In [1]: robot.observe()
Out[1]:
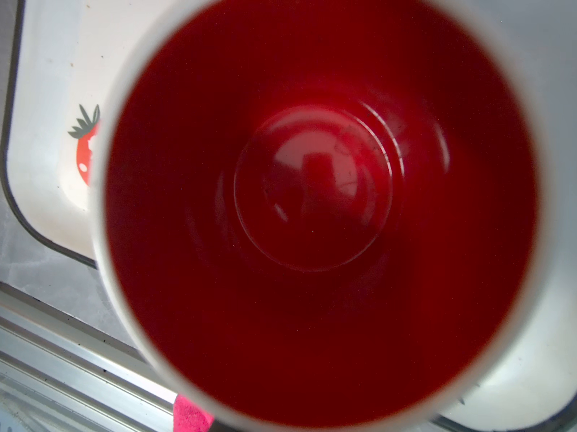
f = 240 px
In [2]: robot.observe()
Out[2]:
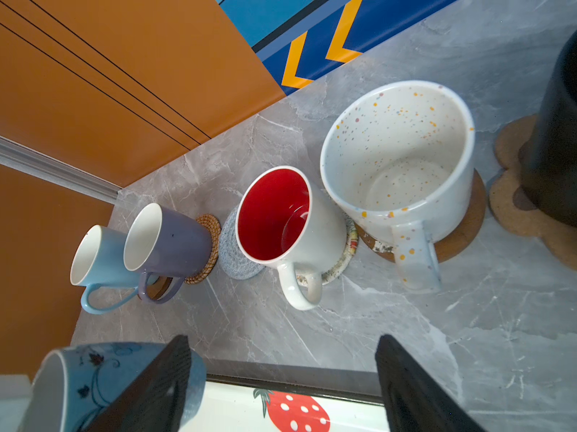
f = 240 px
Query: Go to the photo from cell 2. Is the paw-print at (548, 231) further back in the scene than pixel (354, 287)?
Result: nope
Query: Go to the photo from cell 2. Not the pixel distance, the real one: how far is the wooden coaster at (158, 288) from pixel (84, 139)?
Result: 39.1 cm
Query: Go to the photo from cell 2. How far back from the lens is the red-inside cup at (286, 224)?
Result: 29.0 cm
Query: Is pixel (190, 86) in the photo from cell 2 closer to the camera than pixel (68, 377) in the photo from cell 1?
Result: nope
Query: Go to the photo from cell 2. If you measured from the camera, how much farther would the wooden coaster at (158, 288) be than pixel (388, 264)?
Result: 17.7 cm
